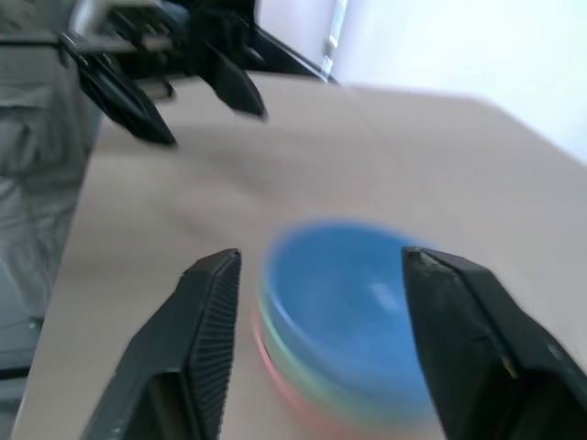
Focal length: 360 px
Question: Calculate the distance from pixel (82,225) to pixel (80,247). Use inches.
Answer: 1.0

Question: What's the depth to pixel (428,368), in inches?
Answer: 3.2

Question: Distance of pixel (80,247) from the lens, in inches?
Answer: 11.2

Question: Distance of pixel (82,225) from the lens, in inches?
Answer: 11.8

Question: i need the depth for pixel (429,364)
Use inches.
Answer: 3.2

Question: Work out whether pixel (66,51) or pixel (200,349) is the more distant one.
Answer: pixel (66,51)

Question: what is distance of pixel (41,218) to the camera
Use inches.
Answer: 33.6

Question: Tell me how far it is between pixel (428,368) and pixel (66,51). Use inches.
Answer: 9.7

